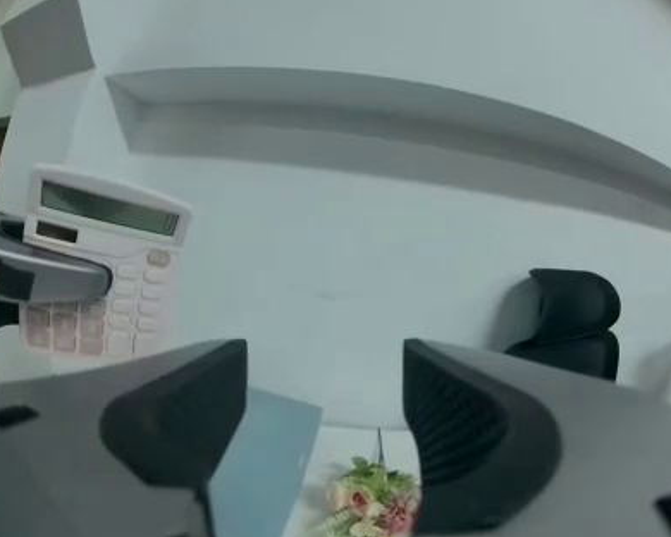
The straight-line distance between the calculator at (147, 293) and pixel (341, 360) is 52.2 centimetres.
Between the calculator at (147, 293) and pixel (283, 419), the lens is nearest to the calculator at (147, 293).
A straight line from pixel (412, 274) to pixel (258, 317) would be 37.2 centimetres long.
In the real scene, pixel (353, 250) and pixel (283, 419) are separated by 38.2 centimetres, point to point.
